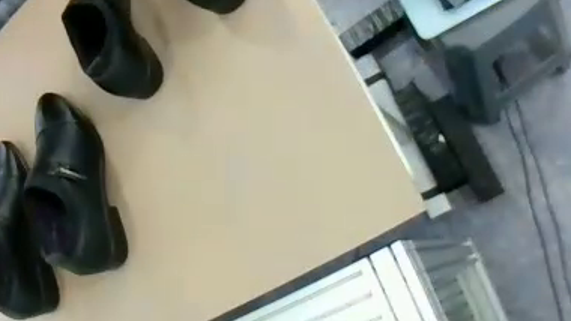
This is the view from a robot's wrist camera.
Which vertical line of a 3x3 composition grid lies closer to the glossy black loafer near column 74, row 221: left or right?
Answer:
Left
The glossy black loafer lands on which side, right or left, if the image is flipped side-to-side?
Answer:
Right
